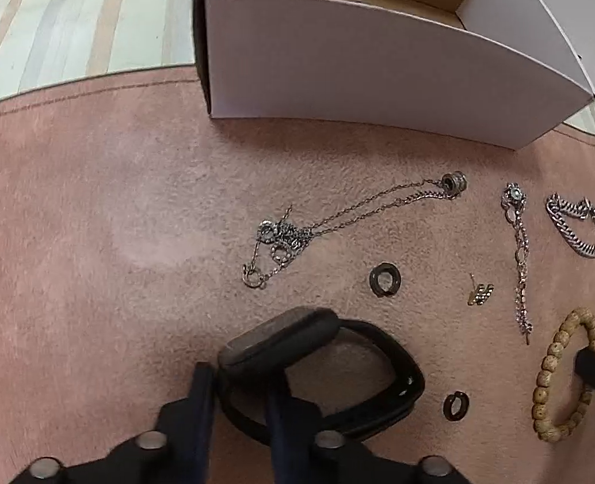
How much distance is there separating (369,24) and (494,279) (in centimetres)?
12.8

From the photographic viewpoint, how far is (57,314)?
11.4cm

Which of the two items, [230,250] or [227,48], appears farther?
[230,250]

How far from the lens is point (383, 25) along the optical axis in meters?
0.097

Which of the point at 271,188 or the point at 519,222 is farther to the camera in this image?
the point at 519,222

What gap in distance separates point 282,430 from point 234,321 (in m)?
0.053

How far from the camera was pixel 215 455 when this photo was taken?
114 mm

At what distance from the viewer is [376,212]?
0.150 meters

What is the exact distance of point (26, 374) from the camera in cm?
10.5

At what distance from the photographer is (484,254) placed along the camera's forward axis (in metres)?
0.159

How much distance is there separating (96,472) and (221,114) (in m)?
0.140

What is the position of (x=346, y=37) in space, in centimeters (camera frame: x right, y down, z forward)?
(1.9, -6.8, 10.4)

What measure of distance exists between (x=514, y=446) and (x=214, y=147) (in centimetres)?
21.2

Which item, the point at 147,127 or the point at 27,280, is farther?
the point at 147,127

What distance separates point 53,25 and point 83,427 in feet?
0.721

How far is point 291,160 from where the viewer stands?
0.486 feet

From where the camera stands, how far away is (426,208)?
15.6 cm

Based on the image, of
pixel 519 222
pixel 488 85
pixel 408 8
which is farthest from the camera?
pixel 408 8

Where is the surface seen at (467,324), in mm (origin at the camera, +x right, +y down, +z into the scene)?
(80, 35, 148)

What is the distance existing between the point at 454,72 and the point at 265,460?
169 millimetres

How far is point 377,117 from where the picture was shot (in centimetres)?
15.6

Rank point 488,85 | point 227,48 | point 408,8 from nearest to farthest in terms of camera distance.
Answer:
point 227,48
point 488,85
point 408,8

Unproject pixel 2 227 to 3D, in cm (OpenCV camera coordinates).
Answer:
(-12.8, -1.1, 11.6)
